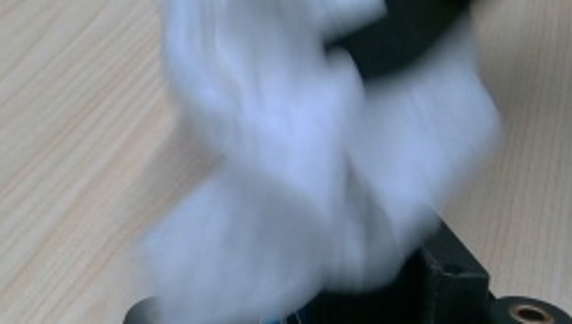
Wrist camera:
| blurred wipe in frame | Y. |
